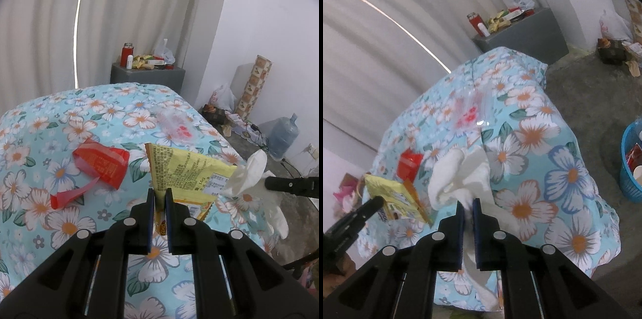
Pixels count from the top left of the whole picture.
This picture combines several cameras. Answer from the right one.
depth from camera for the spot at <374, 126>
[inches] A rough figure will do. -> 47in
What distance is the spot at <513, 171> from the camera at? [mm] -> 196mm
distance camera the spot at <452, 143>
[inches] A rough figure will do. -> 11in
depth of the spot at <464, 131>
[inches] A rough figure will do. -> 11in
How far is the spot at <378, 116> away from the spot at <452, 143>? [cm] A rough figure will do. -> 127cm
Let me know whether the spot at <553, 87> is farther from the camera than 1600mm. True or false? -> false
